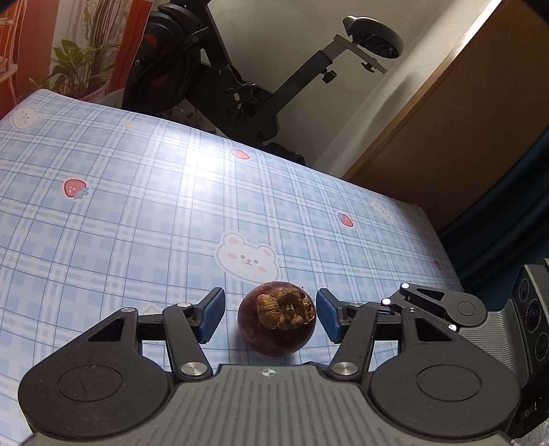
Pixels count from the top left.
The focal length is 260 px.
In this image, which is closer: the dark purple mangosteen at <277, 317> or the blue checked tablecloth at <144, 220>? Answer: dark purple mangosteen
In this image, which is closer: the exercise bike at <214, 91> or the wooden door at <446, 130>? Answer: wooden door
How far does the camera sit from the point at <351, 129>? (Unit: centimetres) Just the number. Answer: 96.4
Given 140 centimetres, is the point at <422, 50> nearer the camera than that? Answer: yep
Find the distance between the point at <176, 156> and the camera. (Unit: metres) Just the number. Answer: 0.280
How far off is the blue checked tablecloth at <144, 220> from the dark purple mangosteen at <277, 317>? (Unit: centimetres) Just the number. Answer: 14.4
